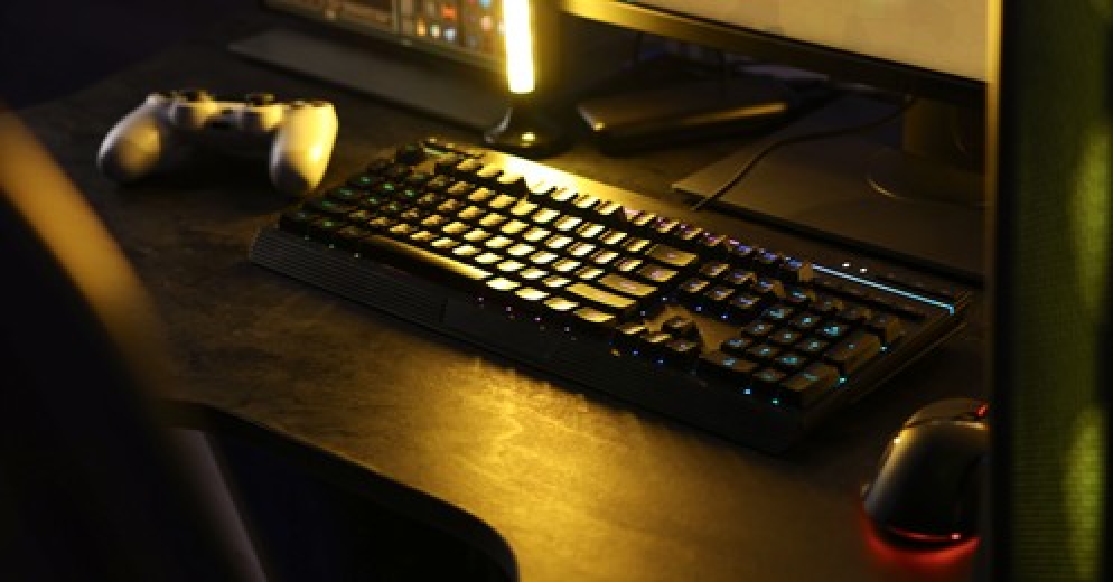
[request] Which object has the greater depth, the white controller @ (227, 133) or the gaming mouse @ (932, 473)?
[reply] The white controller
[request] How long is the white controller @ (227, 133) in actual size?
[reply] Around 0.5 ft
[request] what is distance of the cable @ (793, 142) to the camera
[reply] Around 6.3 ft
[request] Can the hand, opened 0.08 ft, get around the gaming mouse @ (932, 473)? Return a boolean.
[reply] False
